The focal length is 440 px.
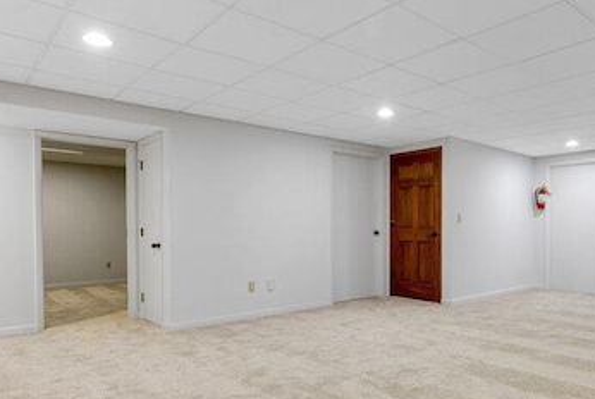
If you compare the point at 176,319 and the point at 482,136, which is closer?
the point at 176,319

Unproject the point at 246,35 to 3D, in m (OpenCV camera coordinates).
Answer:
(-0.32, -1.13, 3.24)

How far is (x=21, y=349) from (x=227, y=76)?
335cm

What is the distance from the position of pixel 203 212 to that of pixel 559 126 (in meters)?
4.78

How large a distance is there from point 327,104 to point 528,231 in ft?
18.0

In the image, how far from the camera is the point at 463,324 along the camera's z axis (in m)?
5.11

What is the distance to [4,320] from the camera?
5.32 meters

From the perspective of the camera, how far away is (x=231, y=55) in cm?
363

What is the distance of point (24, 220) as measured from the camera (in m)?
5.53

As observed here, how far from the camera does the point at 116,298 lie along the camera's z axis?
7778 mm

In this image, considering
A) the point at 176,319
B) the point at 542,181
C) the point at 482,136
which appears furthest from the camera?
the point at 542,181

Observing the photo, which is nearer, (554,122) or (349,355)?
(349,355)

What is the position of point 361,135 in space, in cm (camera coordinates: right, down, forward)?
(100, -93, 652)

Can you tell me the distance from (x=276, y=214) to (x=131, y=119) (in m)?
2.11

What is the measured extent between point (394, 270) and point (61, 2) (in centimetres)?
591

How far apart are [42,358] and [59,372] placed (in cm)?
57

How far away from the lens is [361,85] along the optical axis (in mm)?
4196

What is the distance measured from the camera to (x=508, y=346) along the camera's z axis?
160 inches

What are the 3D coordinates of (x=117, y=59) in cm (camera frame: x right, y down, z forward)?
(-137, -108, 381)

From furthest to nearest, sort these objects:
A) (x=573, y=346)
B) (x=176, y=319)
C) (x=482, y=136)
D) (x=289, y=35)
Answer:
(x=482, y=136) > (x=176, y=319) > (x=573, y=346) > (x=289, y=35)

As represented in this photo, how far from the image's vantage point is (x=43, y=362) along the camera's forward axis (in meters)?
4.22

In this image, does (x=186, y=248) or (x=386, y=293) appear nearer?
(x=186, y=248)

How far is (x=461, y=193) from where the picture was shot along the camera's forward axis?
6.82 metres
